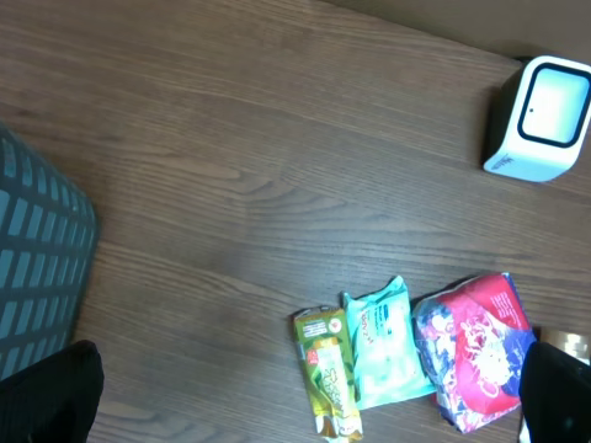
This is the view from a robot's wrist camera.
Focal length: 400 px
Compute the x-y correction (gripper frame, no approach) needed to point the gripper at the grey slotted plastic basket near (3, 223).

Left: 7.5 inches; down: 1.5 inches.

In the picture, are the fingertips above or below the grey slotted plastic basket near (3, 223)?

Below.

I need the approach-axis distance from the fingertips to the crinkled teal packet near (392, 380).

9.5 inches.

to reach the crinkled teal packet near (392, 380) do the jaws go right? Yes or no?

Yes.

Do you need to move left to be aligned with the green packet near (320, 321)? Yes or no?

No.

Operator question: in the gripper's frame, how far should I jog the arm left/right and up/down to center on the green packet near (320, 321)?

Right: 0.7 inches; down: 8.1 inches.

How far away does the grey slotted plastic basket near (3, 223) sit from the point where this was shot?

9.8 inches.

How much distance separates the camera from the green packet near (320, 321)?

16.6 inches.

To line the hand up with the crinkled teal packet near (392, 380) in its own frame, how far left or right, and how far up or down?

Right: 3.7 inches; down: 10.7 inches.

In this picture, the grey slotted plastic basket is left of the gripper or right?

Left.

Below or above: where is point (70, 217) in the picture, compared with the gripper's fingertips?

Above.

